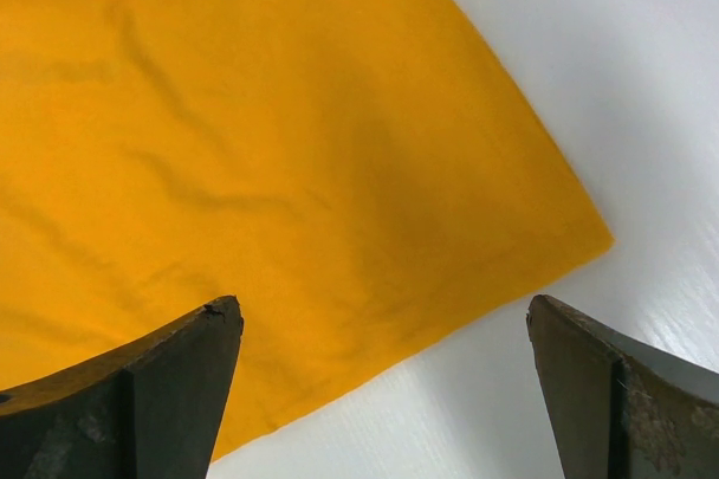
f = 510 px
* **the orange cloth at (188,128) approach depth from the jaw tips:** 0.15 m
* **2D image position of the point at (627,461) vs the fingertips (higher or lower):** Lower
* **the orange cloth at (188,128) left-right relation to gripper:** Left
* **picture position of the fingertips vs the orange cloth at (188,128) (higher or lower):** Lower
